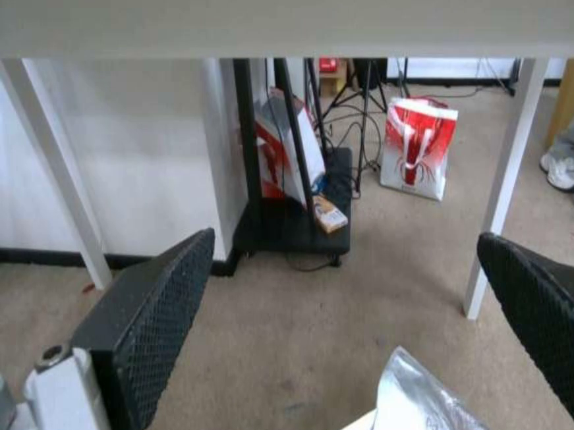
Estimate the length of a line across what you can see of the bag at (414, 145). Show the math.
Real size ≈ 26.2 cm
Edge pixels: (385, 140), (447, 152)
Size in pixels = √((447 - 385)² + (152 - 140)²) = 63 px
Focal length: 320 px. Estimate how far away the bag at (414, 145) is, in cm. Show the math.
Depth = focal length · real size / size in pixels = 320 · 26.2 / 63 = 133.1 cm
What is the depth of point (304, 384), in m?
0.824
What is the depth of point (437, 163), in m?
1.348
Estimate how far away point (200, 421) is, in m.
0.763
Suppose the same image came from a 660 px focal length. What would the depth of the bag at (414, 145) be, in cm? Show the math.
Depth = focal length · real size / size in pixels = 660 · 26.2 / 63 = 274.5 cm
